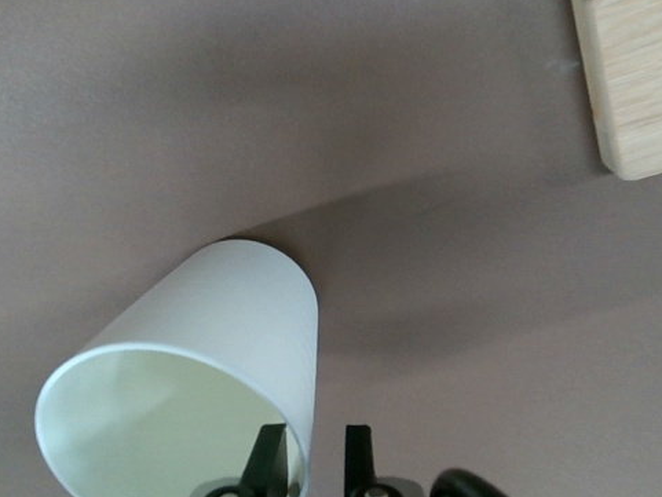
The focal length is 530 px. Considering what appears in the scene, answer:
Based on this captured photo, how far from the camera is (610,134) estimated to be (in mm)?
157

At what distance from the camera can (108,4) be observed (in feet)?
0.559

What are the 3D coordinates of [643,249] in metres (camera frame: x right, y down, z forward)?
(0.110, 0.000, 0.183)

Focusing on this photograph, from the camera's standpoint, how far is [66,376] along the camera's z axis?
143 mm

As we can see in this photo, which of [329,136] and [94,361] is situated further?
[329,136]

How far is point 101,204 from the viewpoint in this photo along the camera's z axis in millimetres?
202

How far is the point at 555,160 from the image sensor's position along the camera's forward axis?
17.4 cm

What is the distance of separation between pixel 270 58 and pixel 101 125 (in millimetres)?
66

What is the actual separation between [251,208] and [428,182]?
64 mm

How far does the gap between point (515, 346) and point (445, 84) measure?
105 mm

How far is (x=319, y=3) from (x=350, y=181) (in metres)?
0.057

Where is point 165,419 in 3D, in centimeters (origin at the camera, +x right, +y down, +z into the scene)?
(-5.3, 5.5, 17.0)

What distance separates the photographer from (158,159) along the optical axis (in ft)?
0.626

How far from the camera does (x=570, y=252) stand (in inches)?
7.36

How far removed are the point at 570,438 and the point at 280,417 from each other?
13.3 centimetres

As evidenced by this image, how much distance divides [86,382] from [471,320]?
135 mm

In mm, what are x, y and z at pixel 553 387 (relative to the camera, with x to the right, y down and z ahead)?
(91, 57, 213)

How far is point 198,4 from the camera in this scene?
167mm

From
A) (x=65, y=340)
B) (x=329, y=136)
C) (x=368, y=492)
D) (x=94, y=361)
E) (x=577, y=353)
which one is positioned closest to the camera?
(x=368, y=492)

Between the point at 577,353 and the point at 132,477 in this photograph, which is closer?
the point at 132,477

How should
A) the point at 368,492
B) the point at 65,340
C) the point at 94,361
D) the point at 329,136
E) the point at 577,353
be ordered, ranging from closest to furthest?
the point at 368,492
the point at 94,361
the point at 329,136
the point at 577,353
the point at 65,340

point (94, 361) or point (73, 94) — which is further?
point (73, 94)

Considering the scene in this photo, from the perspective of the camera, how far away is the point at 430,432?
23.1cm
